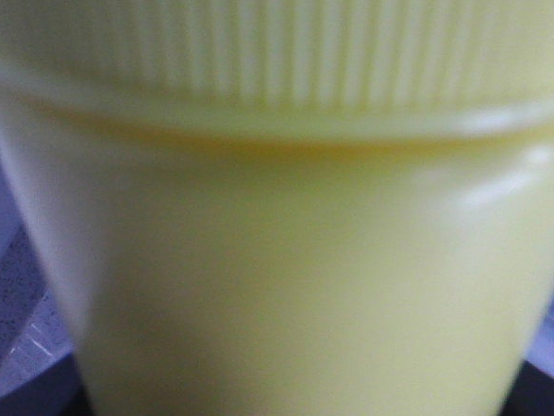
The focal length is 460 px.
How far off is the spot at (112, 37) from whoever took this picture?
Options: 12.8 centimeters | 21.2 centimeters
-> 12.8 centimeters
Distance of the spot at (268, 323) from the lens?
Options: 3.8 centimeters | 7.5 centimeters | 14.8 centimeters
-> 7.5 centimeters
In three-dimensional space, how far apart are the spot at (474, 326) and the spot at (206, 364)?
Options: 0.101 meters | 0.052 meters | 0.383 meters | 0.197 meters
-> 0.052 meters
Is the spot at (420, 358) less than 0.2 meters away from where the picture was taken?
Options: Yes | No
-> Yes
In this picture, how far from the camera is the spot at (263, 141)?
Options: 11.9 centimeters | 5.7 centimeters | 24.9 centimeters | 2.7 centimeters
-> 11.9 centimeters
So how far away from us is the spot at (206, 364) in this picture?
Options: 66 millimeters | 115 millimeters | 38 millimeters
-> 66 millimeters
